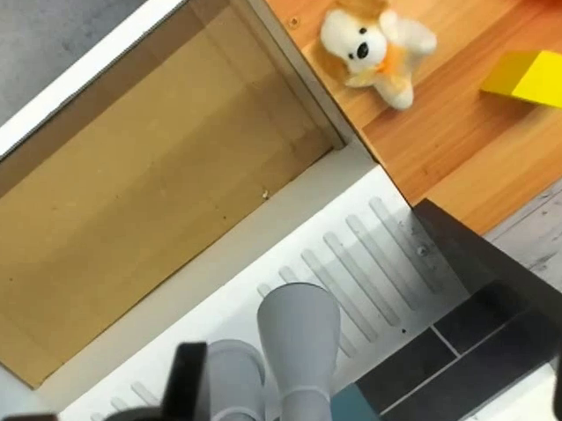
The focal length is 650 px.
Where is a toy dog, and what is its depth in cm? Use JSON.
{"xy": [376, 44], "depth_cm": 33.9}
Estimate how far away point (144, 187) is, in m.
0.484
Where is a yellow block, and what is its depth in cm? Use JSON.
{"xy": [544, 77], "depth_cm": 34.7}
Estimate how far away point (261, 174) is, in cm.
49.5
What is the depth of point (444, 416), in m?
0.361
